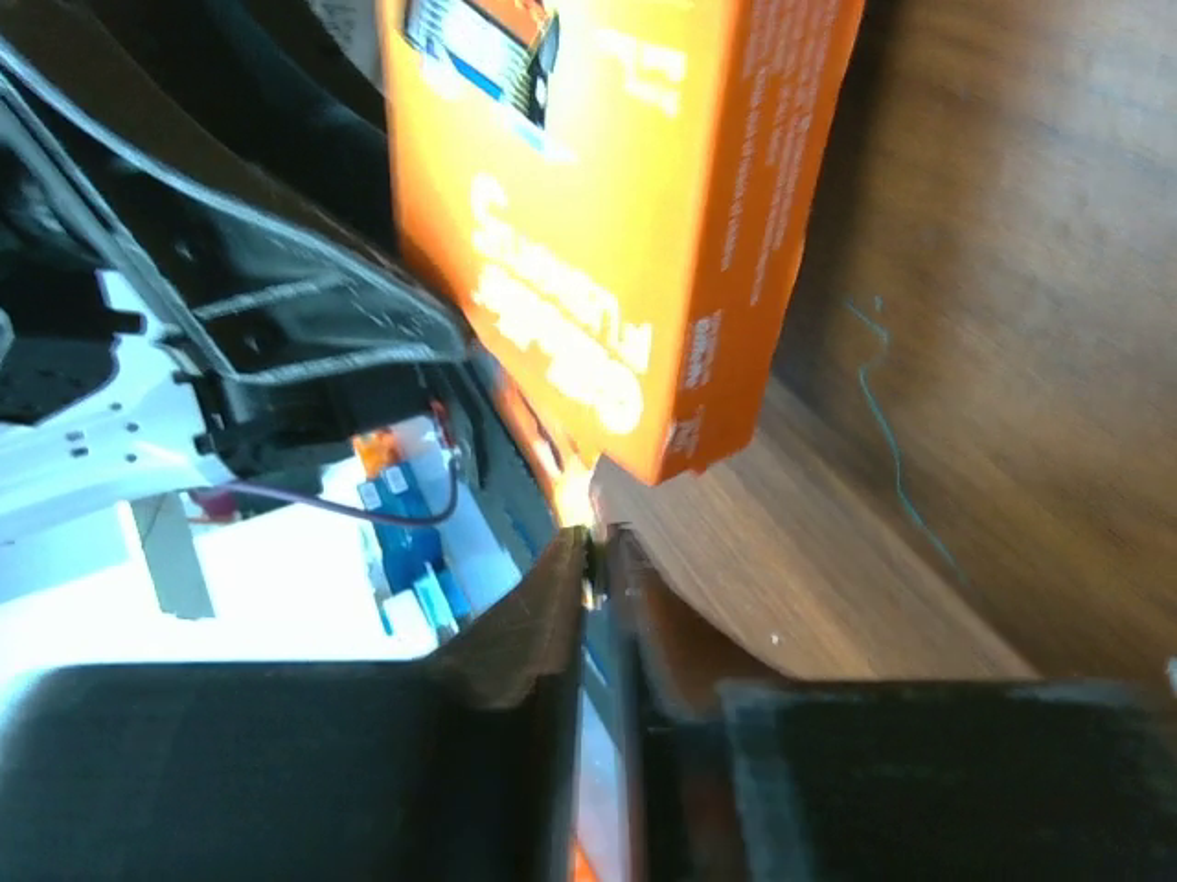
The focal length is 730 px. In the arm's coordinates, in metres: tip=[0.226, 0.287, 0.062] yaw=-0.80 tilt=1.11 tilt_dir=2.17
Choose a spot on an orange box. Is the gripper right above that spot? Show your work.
Orange box: pixel (607, 160)
Going straight down, the gripper lands at: (796, 464)
Error right in the picture ≈ -0.011 m
Error up in the picture ≈ 0.072 m
Picture right, in the arm's axes = (cos(yaw), sin(yaw)) = (cos(-0.80), sin(-0.80)) = (0.697, -0.717)
Picture up, in the arm's axes = (-sin(yaw), cos(yaw)) = (0.717, 0.697)
Move = error right × picture right + error up × picture up = -0.011 × (0.697, -0.717) + 0.072 × (0.717, 0.697) = (0.044, 0.058) m
Goal = tip + move = (0.226, 0.287) + (0.044, 0.058) = (0.270, 0.345) m
Length of the move = √(0.044² + 0.058²) = 0.073 m
Lined up (within 0.02 m)? 0.073 ≥ 0.02, so no
